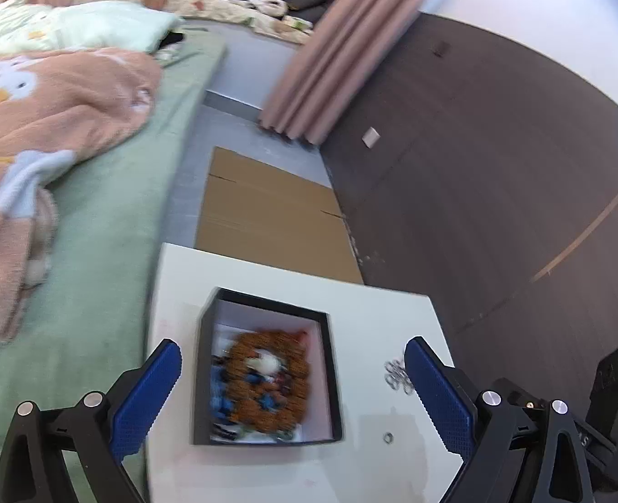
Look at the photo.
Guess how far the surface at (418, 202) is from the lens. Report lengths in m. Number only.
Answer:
1.016
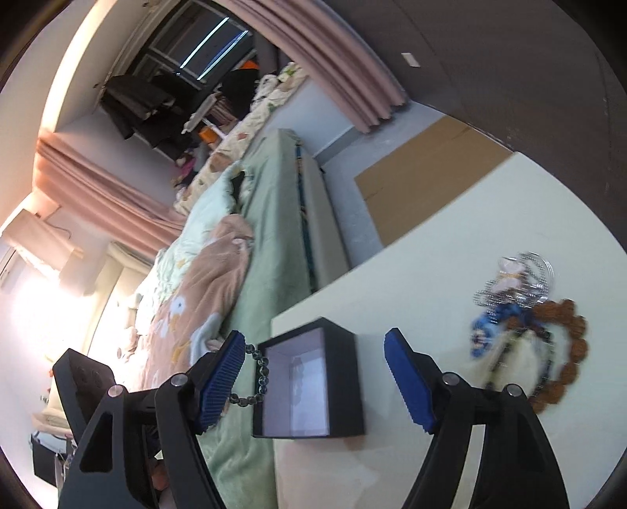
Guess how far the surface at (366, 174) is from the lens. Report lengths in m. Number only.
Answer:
1.242
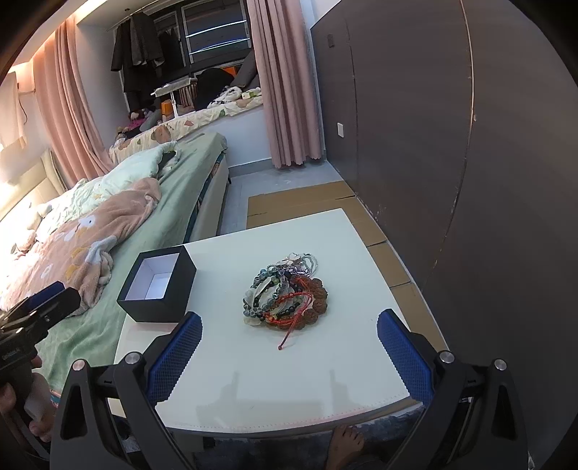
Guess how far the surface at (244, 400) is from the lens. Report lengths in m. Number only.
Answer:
0.210
